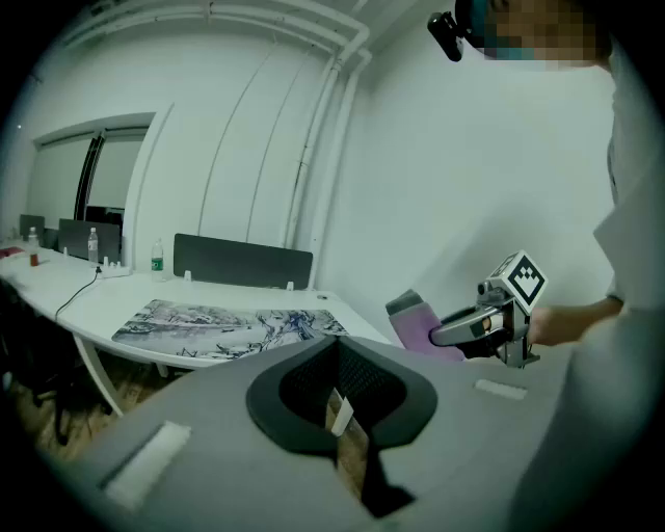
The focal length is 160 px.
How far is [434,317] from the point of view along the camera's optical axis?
0.20m

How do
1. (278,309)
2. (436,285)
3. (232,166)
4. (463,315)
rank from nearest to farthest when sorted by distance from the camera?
(463,315) → (436,285) → (278,309) → (232,166)

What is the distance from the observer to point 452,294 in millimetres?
474

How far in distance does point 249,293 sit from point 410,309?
2.606 feet

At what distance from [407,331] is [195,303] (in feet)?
2.46

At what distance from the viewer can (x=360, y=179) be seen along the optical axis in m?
0.97

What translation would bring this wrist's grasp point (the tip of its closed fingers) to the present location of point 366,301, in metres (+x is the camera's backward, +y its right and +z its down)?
(-0.710, 0.153, 0.166)

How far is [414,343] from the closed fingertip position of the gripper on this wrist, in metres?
0.15

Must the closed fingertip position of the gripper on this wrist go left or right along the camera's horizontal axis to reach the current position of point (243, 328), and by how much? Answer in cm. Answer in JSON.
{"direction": "left", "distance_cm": 32.6}

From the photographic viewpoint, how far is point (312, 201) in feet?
3.36

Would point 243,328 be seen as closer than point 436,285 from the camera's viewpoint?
Yes

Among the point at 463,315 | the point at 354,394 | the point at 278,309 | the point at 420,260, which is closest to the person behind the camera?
the point at 354,394

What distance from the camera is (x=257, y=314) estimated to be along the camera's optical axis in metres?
0.58

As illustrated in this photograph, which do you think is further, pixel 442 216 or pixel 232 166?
pixel 232 166

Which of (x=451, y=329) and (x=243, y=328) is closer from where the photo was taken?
(x=451, y=329)

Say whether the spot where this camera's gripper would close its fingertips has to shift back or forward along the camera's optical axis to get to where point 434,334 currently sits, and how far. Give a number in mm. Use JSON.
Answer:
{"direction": "forward", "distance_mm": 80}

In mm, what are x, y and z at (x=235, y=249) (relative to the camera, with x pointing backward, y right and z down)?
(-763, -549, -62)

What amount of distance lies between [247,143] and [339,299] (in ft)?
3.80

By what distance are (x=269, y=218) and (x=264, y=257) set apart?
0.872 ft

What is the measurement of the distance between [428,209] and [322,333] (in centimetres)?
66.0

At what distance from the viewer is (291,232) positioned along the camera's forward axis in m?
0.95

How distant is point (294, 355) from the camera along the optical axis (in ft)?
0.25

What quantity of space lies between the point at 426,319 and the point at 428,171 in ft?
2.26

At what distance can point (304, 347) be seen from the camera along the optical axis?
8.8 cm

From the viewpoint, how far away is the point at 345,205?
105.5 centimetres

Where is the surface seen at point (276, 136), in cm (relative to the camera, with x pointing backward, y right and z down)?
(-83.5, -39.3, -82.5)

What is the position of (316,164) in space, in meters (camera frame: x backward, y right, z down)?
(-0.983, -0.139, -0.674)
